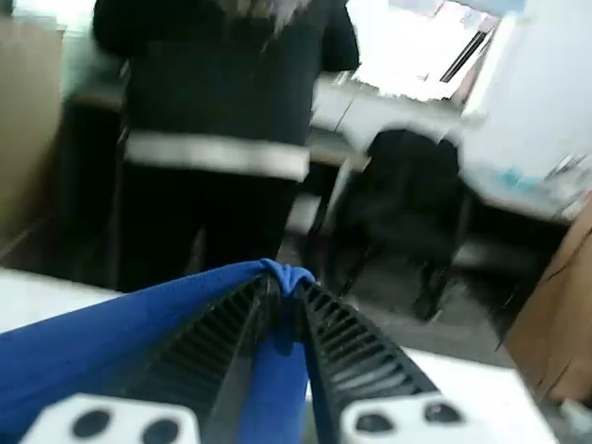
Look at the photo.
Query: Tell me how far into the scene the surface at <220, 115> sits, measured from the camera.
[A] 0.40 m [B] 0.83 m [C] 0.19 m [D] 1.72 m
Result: B
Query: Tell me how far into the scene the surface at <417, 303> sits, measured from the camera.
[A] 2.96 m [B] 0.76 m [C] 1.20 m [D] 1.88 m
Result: D
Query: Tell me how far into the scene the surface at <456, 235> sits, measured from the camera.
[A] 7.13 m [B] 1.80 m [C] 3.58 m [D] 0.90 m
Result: B
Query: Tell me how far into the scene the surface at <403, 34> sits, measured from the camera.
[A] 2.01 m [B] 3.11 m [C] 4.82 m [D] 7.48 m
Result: A
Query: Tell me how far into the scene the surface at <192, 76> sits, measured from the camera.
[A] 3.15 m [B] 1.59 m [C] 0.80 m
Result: C
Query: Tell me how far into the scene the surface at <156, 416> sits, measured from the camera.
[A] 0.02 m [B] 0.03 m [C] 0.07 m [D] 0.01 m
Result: C
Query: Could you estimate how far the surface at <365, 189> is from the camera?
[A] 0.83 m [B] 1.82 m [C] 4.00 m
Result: B
